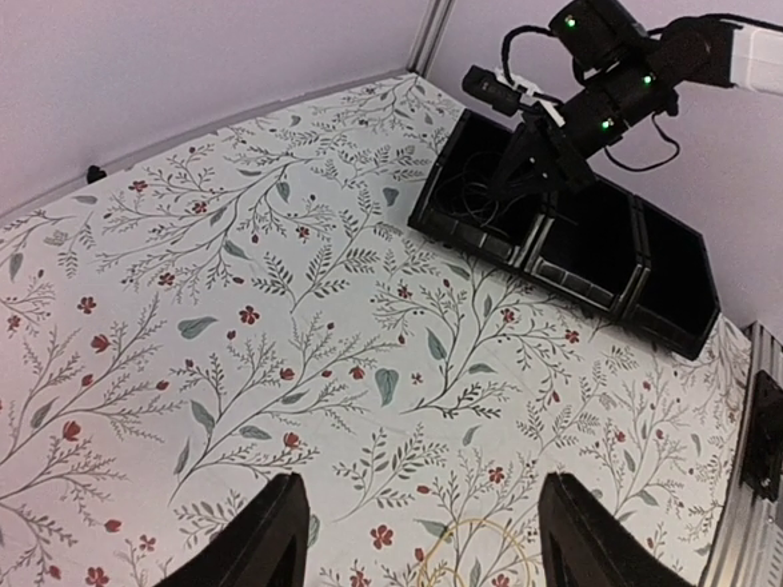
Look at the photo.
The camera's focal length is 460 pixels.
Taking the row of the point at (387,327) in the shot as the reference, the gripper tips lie below it.
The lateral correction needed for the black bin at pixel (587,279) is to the right.
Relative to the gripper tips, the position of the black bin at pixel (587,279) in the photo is higher.
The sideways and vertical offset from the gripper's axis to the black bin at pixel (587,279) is 6.6 inches right and 4.6 inches down.
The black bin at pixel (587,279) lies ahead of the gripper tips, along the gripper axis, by 13.2 inches.
